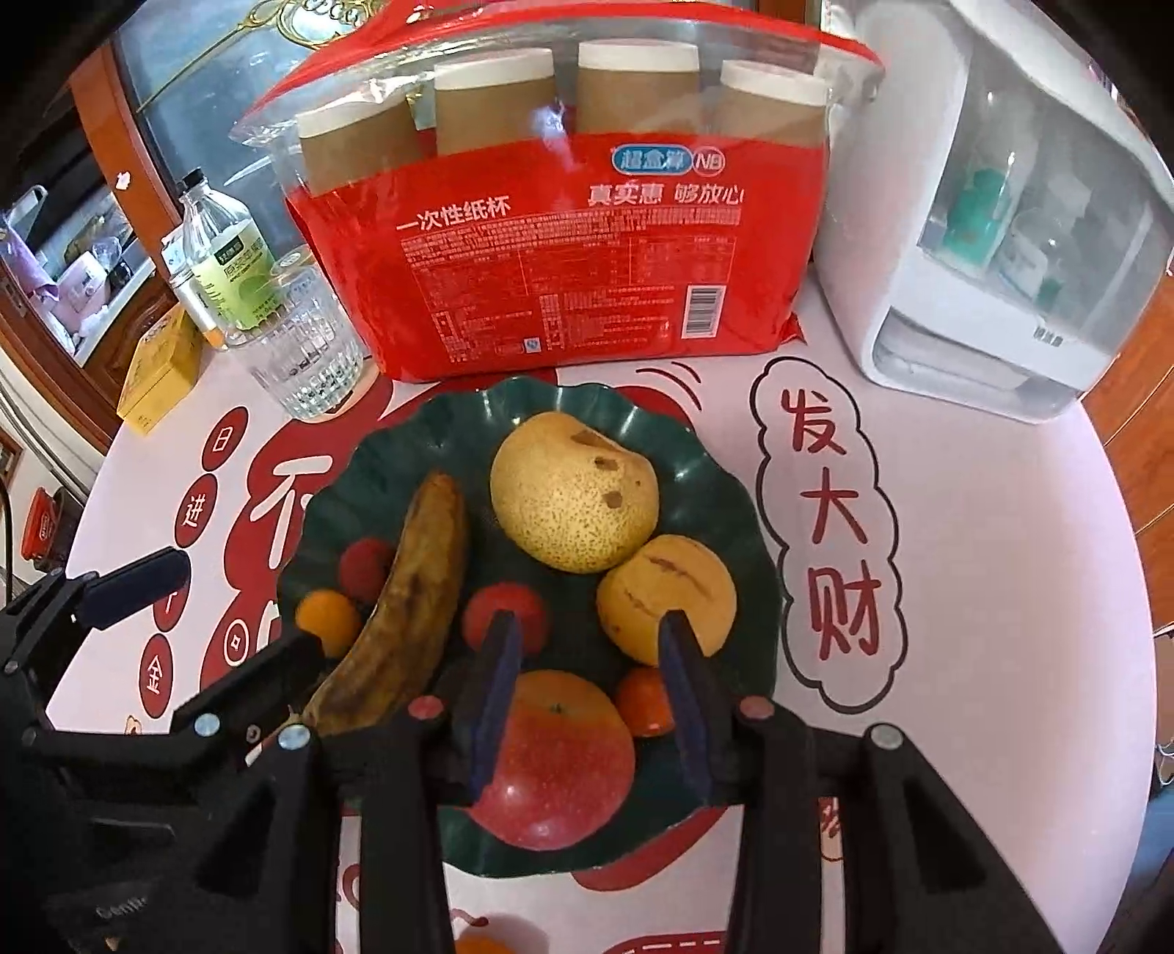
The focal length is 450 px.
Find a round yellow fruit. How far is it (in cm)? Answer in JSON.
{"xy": [665, 595], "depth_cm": 15.1}
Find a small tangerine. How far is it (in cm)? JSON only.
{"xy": [646, 701], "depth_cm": 16.0}
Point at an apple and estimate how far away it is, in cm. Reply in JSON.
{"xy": [555, 764], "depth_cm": 11.9}
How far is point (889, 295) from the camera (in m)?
0.188
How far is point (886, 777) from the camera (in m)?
0.049
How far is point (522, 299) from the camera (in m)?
0.218
